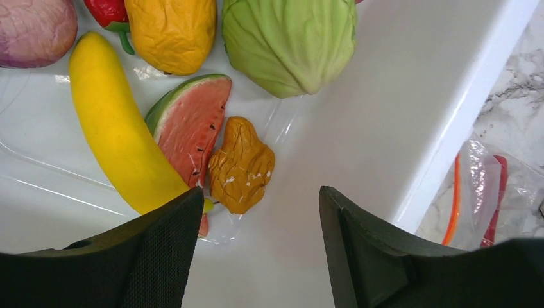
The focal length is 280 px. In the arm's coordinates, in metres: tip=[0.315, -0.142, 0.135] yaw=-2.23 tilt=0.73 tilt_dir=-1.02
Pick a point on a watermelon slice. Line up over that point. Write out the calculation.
Watermelon slice: pixel (186, 115)
Going straight down, the gripper lands at: (229, 155)
Error right in the image: about -0.035 m
Error up in the image: about 0.036 m
Image right, in the arm's axes = (cos(yaw), sin(yaw)) = (cos(-2.23), sin(-2.23)) = (-0.612, -0.790)
Image up, in the arm's axes = (-sin(yaw), cos(yaw)) = (0.790, -0.612)
Move = error right * image right + error up * image up = -0.035 * (-0.612, -0.790) + 0.036 * (0.790, -0.612) = (0.050, 0.006) m
Target = tip + move = (0.315, -0.142) + (0.050, 0.006) = (0.365, -0.136) m
Distance to move = sqrt(0.050^2 + 0.006^2) = 0.050 m
Lined up already (within 0.02 m)? 0.050 >= 0.02, so no
